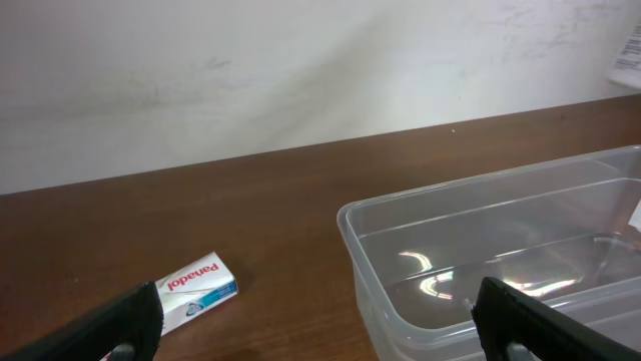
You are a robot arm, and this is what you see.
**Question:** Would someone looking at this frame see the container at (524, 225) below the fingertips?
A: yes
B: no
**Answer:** B: no

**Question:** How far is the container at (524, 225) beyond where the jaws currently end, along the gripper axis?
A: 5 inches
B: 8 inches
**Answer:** B: 8 inches

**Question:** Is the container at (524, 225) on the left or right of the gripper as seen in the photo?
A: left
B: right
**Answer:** B: right

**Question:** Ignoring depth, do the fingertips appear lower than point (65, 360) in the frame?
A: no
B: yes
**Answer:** A: no

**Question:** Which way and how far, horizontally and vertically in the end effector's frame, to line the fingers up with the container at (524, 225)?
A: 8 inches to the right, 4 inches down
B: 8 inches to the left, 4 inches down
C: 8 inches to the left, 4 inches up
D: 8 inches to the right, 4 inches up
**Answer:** A: 8 inches to the right, 4 inches down

